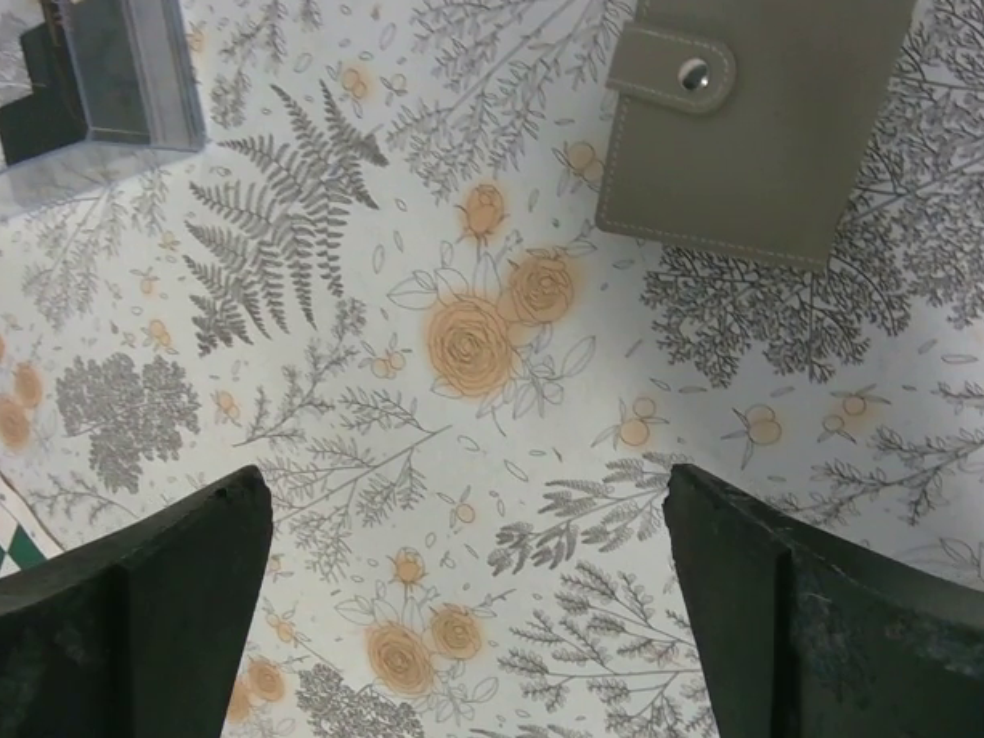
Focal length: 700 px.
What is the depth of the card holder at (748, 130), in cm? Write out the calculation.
True size ≈ 8.1 cm
Edges: (609, 87), (869, 138)
Size in pixels = √((869 − 609)² + (138 − 87)²) = 265 px
Depth = focal length × true size ÷ size in pixels = 700 × 8.1 ÷ 265 = 21.4 cm
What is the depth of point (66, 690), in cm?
7.5
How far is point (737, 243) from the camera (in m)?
0.222
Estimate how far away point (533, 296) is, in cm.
27.9
